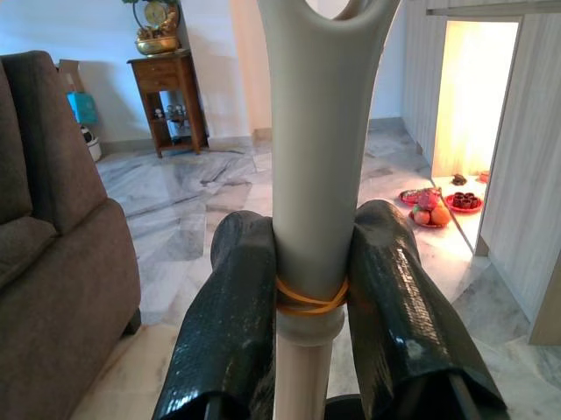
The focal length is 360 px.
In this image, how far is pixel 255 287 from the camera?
2.68 inches

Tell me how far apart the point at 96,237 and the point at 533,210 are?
1.134 metres

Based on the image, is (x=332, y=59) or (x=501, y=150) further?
(x=501, y=150)

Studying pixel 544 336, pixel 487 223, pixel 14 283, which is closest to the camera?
pixel 14 283

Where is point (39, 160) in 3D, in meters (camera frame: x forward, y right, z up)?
(0.827, -0.562, 0.114)

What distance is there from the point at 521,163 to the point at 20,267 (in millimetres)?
1263

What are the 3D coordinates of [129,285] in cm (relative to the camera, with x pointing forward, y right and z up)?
(106.3, -45.6, -22.7)

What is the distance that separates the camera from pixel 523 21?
961 millimetres

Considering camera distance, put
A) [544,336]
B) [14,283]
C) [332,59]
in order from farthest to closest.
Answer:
[544,336] > [14,283] > [332,59]

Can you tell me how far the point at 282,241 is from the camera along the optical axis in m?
0.085

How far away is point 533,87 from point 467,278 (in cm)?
61.7

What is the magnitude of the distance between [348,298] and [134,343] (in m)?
1.217

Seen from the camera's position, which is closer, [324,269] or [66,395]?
[324,269]

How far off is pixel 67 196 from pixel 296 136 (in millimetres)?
954

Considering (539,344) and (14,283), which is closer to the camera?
(14,283)

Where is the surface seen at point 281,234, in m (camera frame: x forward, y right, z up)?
(0.085, 0.000, -0.006)

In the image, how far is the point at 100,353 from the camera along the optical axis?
3.079 ft

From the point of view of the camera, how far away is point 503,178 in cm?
108.8

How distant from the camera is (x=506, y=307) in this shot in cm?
107.3

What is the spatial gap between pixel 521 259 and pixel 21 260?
4.082 feet

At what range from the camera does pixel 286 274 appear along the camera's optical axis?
0.088 m

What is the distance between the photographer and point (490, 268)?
1229mm

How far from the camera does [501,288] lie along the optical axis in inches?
45.01
